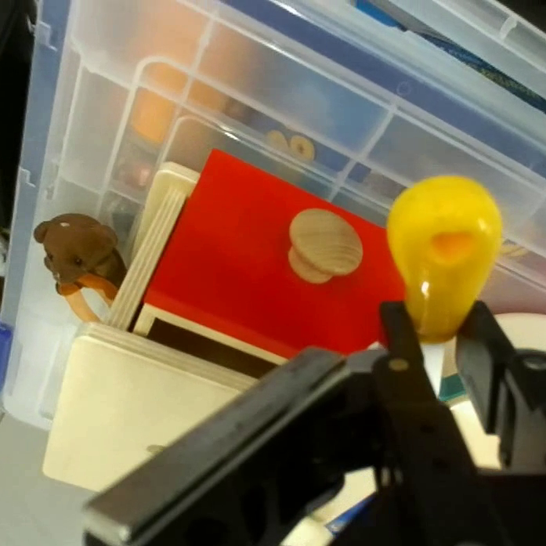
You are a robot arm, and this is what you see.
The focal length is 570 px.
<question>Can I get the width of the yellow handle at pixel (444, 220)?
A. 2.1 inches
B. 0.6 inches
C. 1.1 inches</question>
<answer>C</answer>
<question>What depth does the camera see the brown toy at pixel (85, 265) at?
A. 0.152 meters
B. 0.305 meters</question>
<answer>B</answer>
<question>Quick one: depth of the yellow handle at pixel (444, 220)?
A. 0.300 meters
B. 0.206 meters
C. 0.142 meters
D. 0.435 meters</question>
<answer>C</answer>
